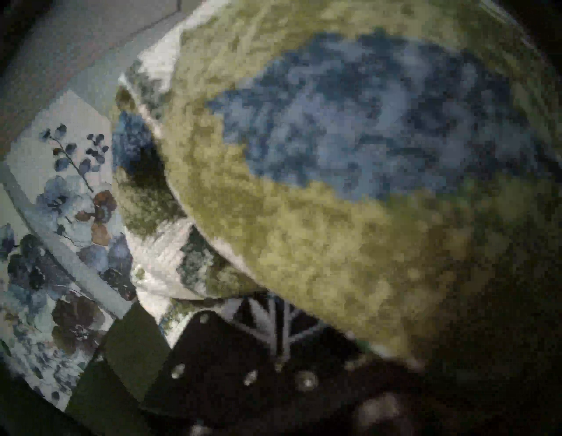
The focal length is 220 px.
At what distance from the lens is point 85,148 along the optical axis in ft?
3.063

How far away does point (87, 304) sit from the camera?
770 millimetres

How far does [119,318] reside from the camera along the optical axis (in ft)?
2.677

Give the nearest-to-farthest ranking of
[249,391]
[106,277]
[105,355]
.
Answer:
[249,391] → [105,355] → [106,277]

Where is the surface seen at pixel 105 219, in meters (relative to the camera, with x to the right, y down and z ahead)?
(-0.808, 0.004, 0.885)

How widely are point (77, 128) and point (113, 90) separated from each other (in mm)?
334

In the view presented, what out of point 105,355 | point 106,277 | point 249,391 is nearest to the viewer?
point 249,391

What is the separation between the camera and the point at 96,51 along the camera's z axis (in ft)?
3.596

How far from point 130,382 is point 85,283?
584 mm

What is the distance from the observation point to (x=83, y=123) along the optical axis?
3.154 ft

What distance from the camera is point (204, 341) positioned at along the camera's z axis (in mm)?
69

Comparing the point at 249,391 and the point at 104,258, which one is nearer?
the point at 249,391

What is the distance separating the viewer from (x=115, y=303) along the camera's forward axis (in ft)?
2.697

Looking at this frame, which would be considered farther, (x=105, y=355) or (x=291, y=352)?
(x=105, y=355)

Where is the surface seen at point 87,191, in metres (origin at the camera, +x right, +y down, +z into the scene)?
(-0.934, -0.135, 0.889)

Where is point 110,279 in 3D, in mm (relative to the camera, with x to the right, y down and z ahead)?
(-739, 264, 828)

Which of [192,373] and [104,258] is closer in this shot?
[192,373]

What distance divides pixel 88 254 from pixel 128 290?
250mm

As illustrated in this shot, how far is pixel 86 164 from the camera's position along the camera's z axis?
917 mm

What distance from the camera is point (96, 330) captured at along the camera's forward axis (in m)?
0.750

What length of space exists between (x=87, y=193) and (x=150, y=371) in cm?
88.4

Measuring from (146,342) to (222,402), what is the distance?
25.83 inches
